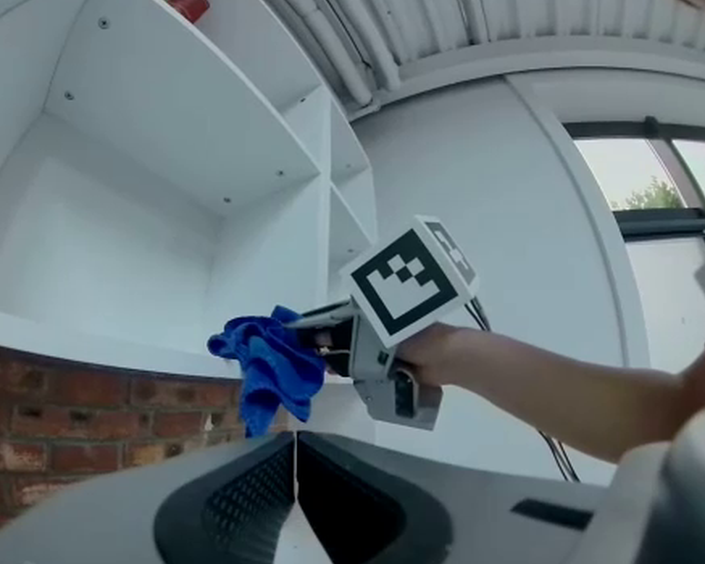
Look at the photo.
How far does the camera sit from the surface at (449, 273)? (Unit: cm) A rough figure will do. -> It's 15 centimetres away.
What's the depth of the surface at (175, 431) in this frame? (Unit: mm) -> About 332 millimetres from the camera.
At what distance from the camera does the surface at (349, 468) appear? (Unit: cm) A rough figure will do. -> About 7 centimetres from the camera.
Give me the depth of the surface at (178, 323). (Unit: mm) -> 341 millimetres from the camera.
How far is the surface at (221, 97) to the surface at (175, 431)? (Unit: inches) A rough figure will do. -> I'd say 22 inches.
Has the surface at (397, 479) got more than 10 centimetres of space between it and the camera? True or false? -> False
